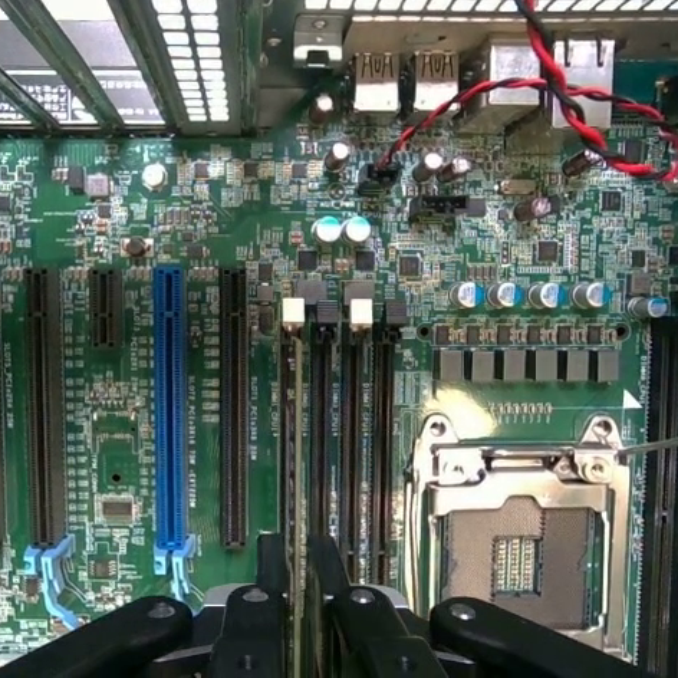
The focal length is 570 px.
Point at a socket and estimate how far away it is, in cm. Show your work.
Location: (516, 540)
Endpoints: (407, 534), (629, 534)
Span in the image = 629 − 407 = 222 px
Actual span ≈ 7.8 cm
Distance = focal length × actual span / span in the image = 570 × 7.8 / 222 = 20.0 cm
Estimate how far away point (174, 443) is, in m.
0.18
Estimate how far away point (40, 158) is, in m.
0.18
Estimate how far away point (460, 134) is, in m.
0.18
